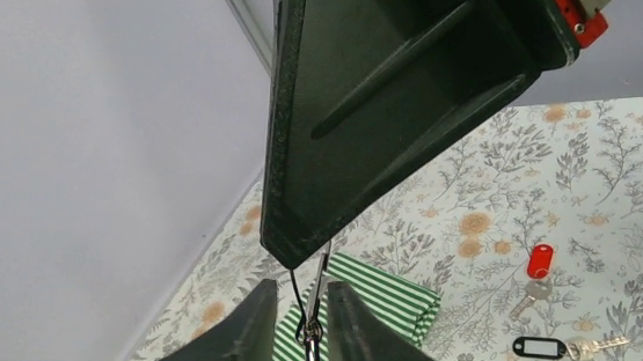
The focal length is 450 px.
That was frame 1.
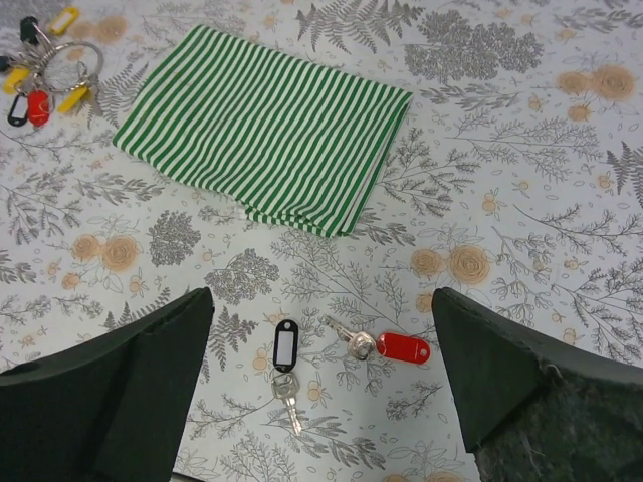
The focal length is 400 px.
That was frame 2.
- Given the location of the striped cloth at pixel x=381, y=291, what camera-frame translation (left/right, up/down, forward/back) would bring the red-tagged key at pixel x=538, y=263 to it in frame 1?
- Left: 16.9 centimetres, down: 4.0 centimetres and forward: 5.9 centimetres.
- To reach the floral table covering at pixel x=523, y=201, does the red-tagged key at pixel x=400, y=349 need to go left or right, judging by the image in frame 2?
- Right.
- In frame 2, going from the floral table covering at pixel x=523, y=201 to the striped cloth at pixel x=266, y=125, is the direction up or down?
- Up.
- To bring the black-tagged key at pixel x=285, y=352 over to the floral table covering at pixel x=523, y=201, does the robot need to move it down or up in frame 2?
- Up.
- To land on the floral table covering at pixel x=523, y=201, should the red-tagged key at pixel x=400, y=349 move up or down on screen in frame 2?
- Up.
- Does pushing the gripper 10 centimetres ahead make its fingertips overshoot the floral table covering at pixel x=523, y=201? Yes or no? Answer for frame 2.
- No.
